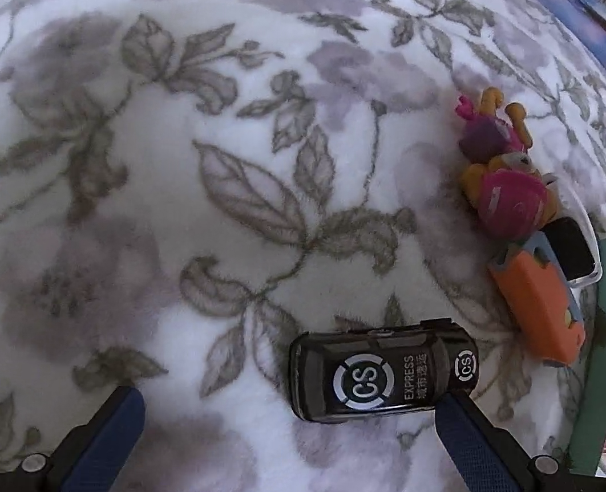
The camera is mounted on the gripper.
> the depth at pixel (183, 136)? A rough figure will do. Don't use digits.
One hundred thirty-one millimetres.
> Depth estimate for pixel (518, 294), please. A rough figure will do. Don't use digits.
One hundred thirty-seven millimetres.
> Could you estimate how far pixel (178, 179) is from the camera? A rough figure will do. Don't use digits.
One hundred twenty-seven millimetres.
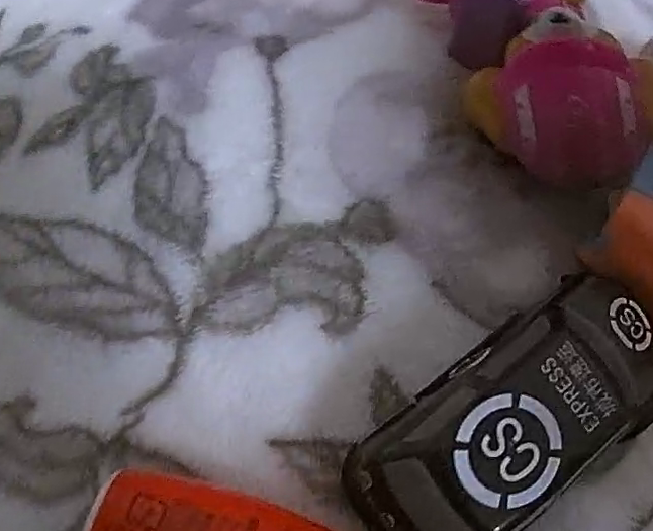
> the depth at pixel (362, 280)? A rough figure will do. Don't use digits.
One hundred twenty-seven millimetres.
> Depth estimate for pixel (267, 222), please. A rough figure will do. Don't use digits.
One hundred thirty-two millimetres.
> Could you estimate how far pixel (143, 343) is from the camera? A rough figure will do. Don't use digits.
One hundred nineteen millimetres.
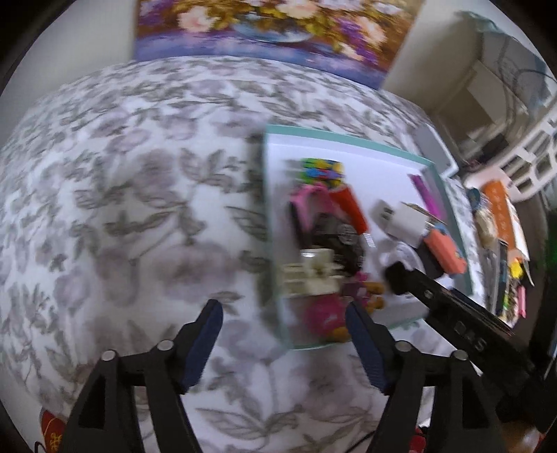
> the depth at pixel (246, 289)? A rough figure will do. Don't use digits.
One hundred eighty-seven millimetres.
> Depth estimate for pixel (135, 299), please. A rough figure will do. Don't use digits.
One hundred fifty-nine millimetres.
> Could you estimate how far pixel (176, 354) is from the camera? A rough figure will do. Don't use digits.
Sixty-nine millimetres.
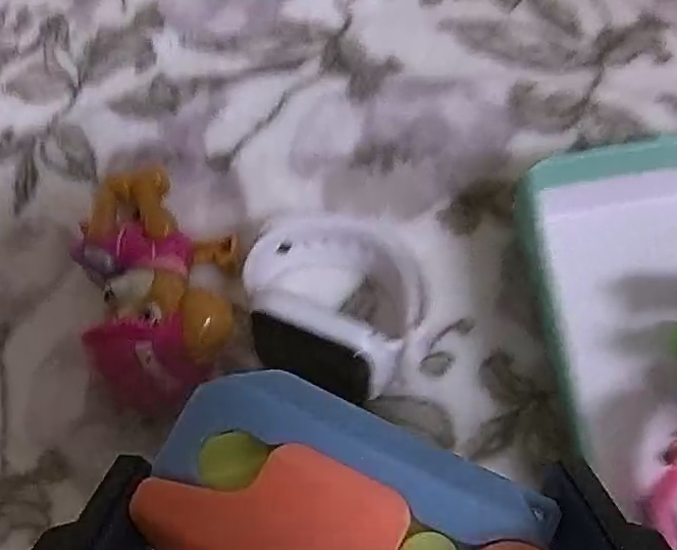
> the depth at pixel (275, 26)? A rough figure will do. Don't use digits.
Two hundred forty-nine millimetres.
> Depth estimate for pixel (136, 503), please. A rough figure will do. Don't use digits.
Ninety-nine millimetres.
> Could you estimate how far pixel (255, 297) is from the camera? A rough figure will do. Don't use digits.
One hundred sixty-six millimetres.
